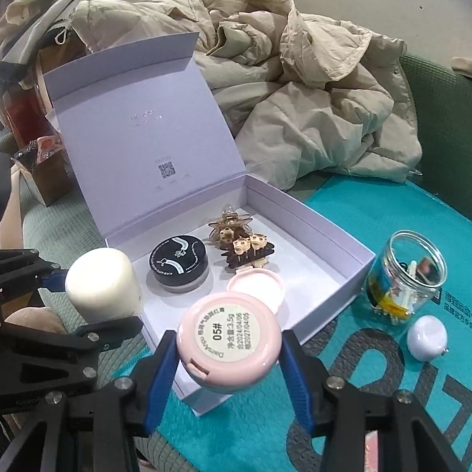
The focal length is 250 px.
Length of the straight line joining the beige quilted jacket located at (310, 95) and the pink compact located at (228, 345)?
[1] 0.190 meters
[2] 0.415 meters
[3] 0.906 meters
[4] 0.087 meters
2

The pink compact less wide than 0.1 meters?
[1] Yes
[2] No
1

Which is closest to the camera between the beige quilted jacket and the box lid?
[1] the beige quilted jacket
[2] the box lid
2

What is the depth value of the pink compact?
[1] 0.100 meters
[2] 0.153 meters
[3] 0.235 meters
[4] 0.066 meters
1

